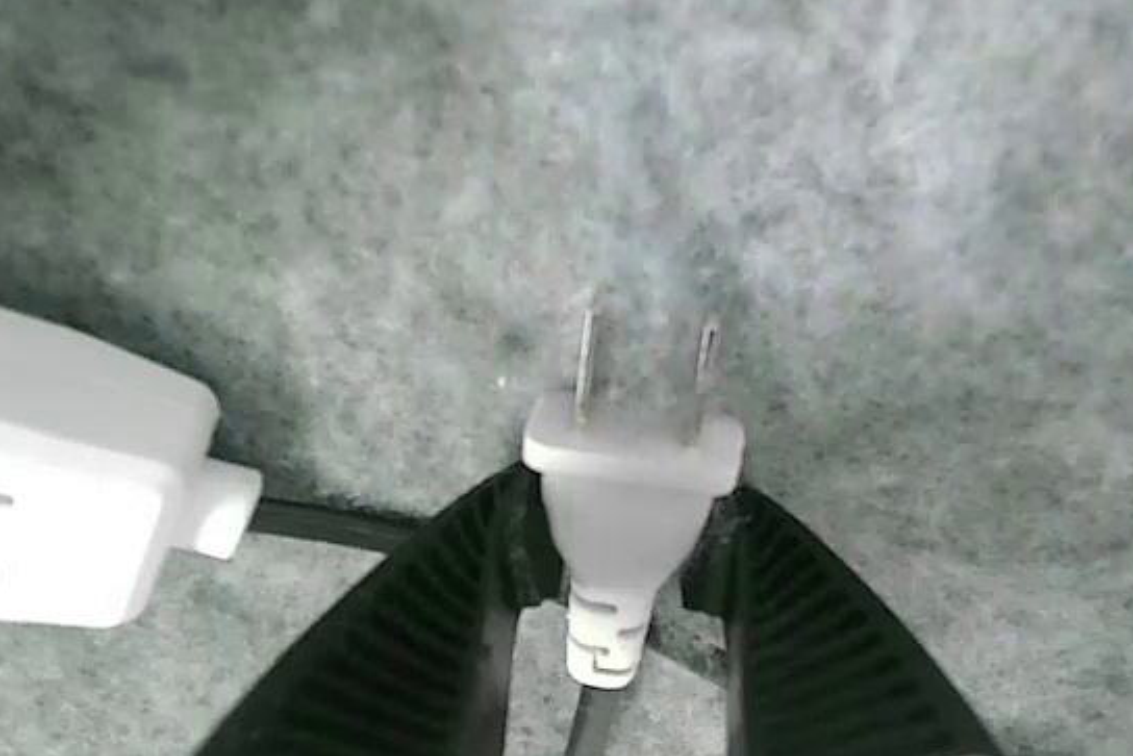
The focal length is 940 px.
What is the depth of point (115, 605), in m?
0.113
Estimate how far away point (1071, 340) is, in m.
0.113
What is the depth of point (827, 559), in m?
0.107
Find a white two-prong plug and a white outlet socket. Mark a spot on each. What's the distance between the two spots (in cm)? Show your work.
White two-prong plug: at (630, 452), depth: about 11.5 cm
White outlet socket: at (88, 500), depth: about 10.4 cm
Difference in the image plane: about 5.9 cm
Depth difference = 11.5 - 10.4 = 1.1 cm
Straight-line distance = sqrt(difference in the image plane^2 + depth difference^2) = sqrt(5.9^2 + 1.1^2) = 6.0 cm
